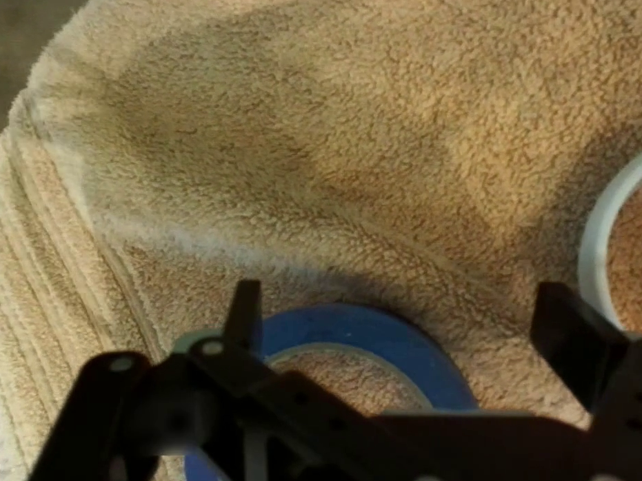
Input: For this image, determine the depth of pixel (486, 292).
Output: About 17.9 cm from the camera.
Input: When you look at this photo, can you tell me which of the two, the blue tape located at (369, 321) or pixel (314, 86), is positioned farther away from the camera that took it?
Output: The farther one is pixel (314, 86).
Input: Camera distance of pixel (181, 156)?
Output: Maybe 21.3 cm.
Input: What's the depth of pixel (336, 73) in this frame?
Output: Pixel (336, 73) sits about 20.6 cm away.
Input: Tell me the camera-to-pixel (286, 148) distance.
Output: It's roughly 20.8 cm from the lens.
